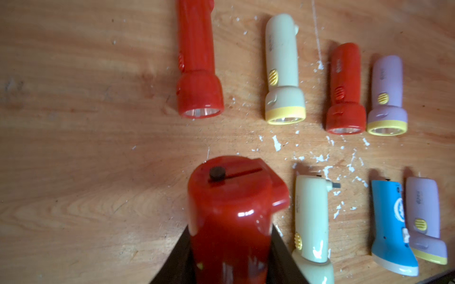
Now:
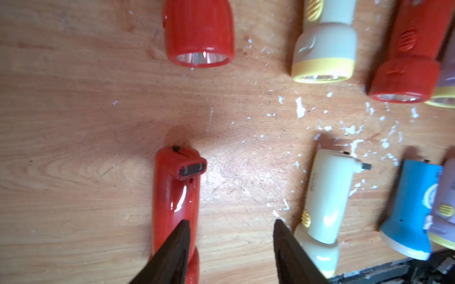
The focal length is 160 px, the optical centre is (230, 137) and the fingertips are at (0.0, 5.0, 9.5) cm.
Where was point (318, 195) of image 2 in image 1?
[303, 215]
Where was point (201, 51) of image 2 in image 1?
[202, 107]
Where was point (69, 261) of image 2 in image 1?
out of view
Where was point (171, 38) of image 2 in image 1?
[182, 101]
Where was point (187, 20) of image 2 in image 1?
[193, 90]
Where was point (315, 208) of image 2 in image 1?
[303, 229]
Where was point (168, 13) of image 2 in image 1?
[180, 86]
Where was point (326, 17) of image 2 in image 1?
[281, 83]
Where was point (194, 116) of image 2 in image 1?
[195, 155]
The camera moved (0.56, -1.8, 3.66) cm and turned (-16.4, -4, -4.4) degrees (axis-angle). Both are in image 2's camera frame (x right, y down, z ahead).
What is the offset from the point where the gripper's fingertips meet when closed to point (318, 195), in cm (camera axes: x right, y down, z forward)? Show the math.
Match in image 1: (303, 215)
Lens distortion: small
Corrected for the turn = (303, 215) rotated by (16.4, 4, 4.4) degrees = (305, 171)
Shift in y = 171 - 195 = -24 px
Pixels from centre = 171 - 137 = 34 px
Depth = (focal length * move down - pixels from centre * move ahead) / shift = (160 * (-1.8) - 34 * 3.66) / (-24) = (-288 - 124.44) / (-24) = -412.44 / (-24) = 17.2 cm
Right of the camera ~ 9.6 cm
Down from the camera ~ 5.9 cm
From the fingertips = (right, down, depth) - fingertips = (9.6, 5.9, 17.2) - (0.0, 5.0, 9.5) = (9.6, 0.9, 7.7) cm
Would closing now pinch that exact spot? no
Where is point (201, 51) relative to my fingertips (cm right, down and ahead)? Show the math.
Match in image 1: (202, 107)
Lens distortion: small
Corrected for the turn = (202, 107) rotated by (16.4, 4, 4.4) degrees = (216, 54)
Shift in x = 216 - 201 = 15 px
Pixels from centre = 216 - 230 = -14 px
Depth = (focal length * move right - pixels from centre * move ahead) / shift = (160 * 0.56 - (-14) * 3.66) / 15 = (89.6 - (-51.24)) / 15 = 140.84 / 15 = 9.4 cm
Right of the camera ~ -1.7 cm
Down from the camera ~ -4.8 cm
From the fingertips = (right, down, depth) - fingertips = (-1.7, -4.8, 9.4) - (0.0, 5.0, 9.5) = (-1.7, -9.8, -0.1) cm
Would closing now pinch that exact spot? no
